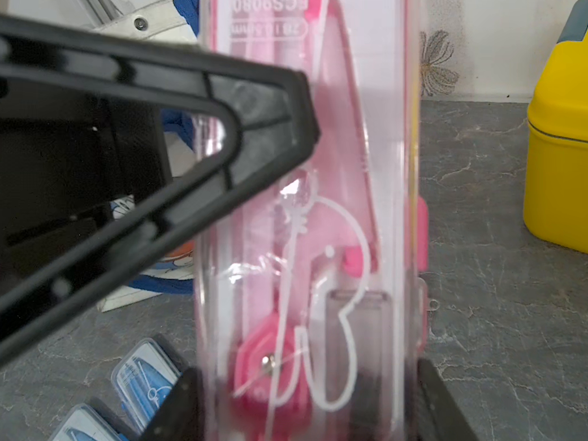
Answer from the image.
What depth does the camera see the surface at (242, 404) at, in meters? roughly 0.08 m
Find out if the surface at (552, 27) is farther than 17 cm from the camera yes
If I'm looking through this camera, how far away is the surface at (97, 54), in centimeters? roughly 6 cm
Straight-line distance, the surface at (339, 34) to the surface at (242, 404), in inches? roughly 3 in
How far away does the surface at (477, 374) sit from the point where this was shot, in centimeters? roughly 31 cm
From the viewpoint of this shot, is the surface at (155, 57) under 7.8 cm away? yes
